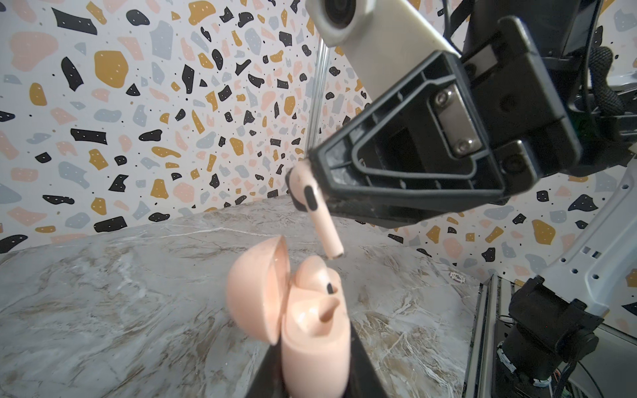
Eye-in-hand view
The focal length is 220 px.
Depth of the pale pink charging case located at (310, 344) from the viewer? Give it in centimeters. 6.0 cm
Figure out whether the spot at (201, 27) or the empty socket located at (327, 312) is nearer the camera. the empty socket located at (327, 312)
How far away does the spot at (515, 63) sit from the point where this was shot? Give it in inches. 3.5 in
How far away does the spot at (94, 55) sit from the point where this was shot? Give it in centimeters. 42.7 cm
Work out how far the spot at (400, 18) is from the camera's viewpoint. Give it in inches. 4.5 in
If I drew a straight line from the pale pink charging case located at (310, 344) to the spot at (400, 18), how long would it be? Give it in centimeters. 14.5 cm
